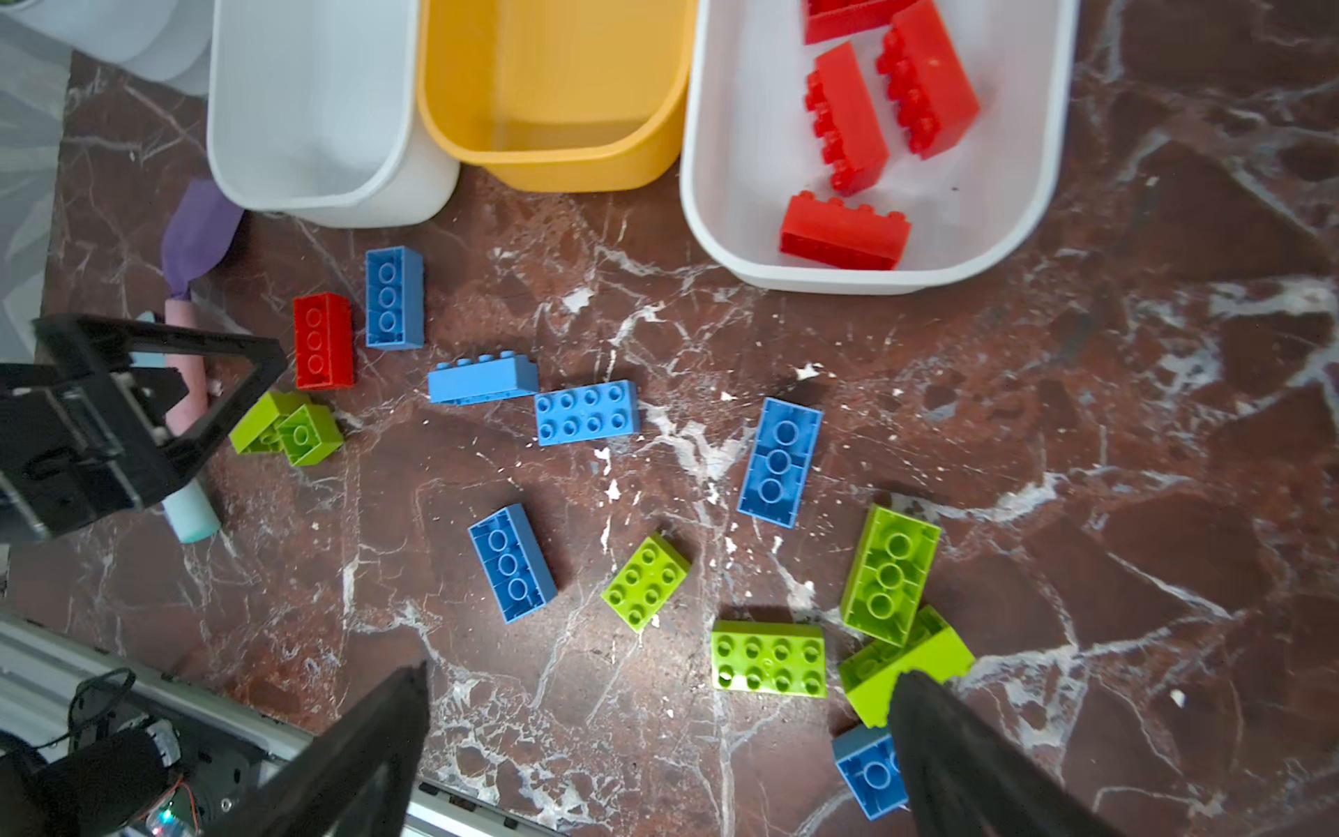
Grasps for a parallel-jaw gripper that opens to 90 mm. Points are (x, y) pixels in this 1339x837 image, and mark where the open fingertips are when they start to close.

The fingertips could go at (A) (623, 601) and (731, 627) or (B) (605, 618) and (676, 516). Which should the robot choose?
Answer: B

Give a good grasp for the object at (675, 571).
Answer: [[619, 547], [681, 608]]

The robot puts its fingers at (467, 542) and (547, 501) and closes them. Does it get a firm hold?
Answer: Yes

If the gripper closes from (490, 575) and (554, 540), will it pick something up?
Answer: Yes

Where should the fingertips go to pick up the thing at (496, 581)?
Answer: [[485, 599], [564, 525]]

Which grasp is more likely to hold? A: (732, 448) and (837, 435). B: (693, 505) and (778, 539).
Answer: A

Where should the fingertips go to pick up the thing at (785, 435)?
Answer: [[734, 446], [824, 474]]

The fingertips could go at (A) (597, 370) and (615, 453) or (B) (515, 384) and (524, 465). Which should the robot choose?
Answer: A

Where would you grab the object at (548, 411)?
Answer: [[587, 371], [596, 456]]

